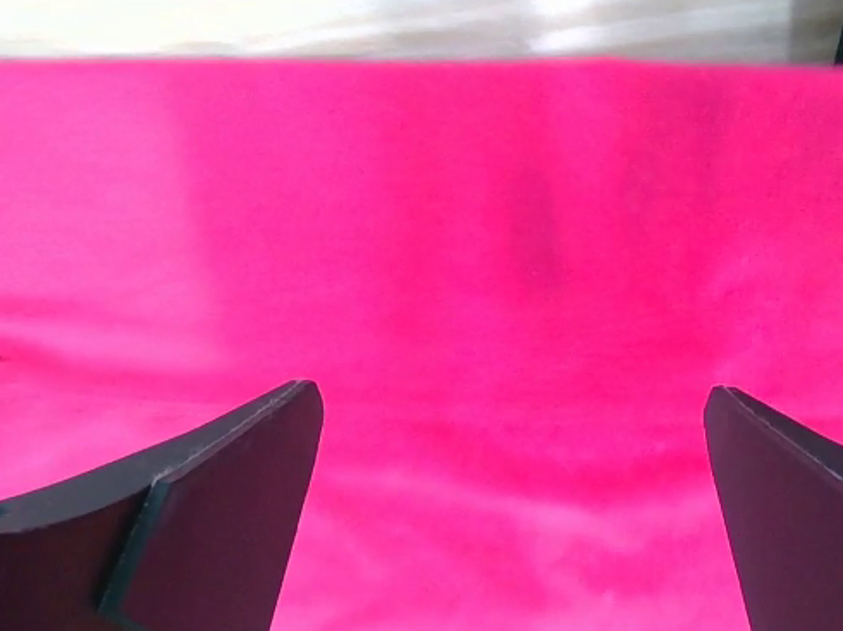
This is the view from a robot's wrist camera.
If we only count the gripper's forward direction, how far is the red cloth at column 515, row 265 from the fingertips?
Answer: Roughly 6.1 centimetres ahead of the tips.
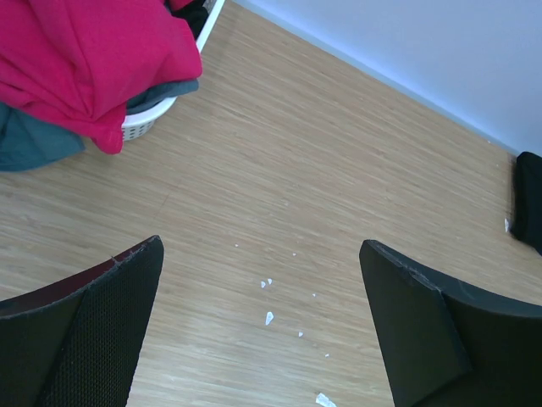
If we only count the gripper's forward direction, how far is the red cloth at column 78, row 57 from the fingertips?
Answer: Roughly 17.3 centimetres ahead of the tips.
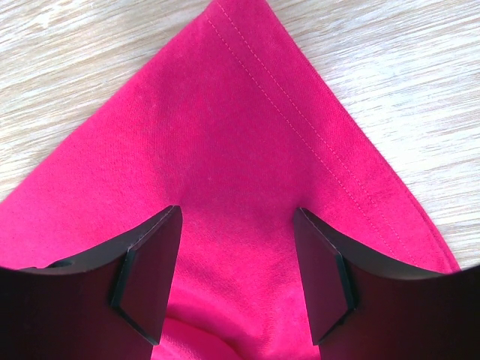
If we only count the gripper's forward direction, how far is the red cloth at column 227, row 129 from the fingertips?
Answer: Roughly 2.3 centimetres ahead of the tips.
